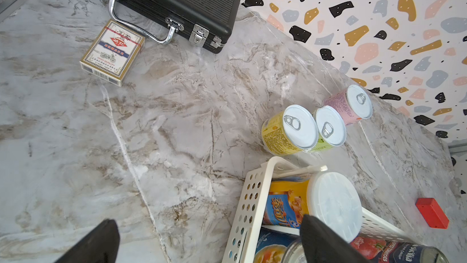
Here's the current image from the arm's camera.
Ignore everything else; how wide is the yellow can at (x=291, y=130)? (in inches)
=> Approx. 3.7 inches
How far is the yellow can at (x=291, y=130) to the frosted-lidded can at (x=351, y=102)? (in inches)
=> Approx. 7.5 inches
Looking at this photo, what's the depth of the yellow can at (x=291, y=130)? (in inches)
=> Approx. 12.3 inches
